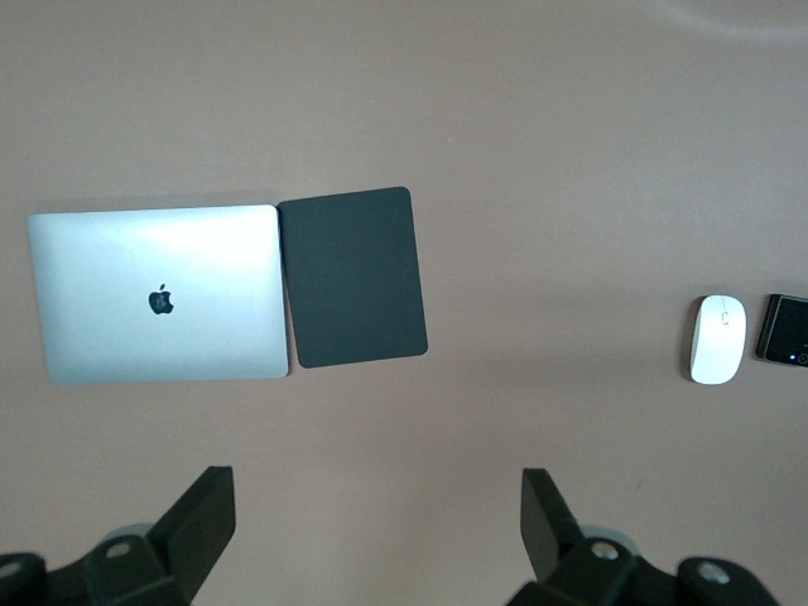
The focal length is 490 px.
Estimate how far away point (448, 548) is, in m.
0.65
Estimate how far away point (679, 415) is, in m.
0.63
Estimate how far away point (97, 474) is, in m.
0.64
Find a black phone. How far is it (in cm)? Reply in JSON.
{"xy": [784, 335], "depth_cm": 60.4}
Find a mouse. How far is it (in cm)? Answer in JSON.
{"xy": [720, 337], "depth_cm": 59.2}
